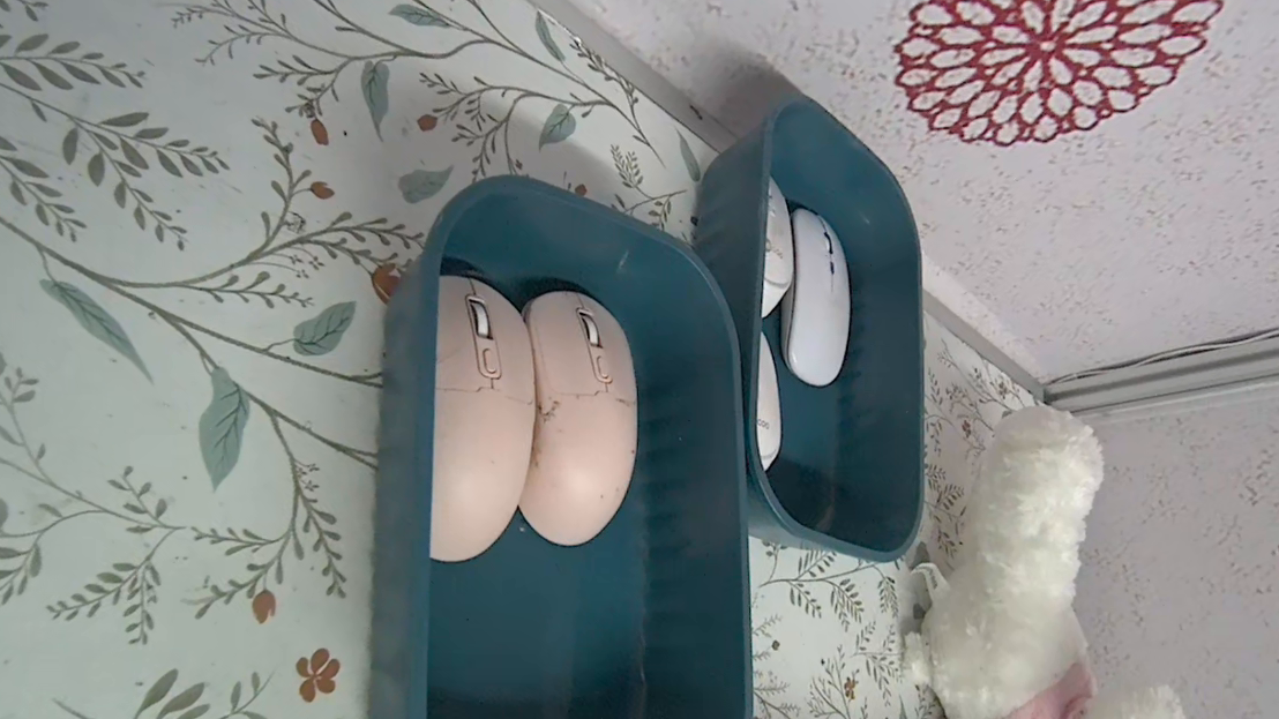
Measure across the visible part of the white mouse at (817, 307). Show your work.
Real span ≈ 10.7 cm
Edges: (811, 384), (824, 222)
Apparent span = √((824 - 811)² + (384 - 222)²) = 163 px
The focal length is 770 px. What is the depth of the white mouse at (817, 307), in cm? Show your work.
Distance = focal length · real span / apparent span = 770 · 10.7 / 163 = 50.5 cm
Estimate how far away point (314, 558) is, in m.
0.295
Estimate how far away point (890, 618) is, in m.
0.535
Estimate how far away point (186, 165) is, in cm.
28.4
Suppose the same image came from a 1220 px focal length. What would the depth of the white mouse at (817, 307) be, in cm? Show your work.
Distance = focal length · real span / apparent span = 1220 · 10.7 / 163 = 80.1 cm
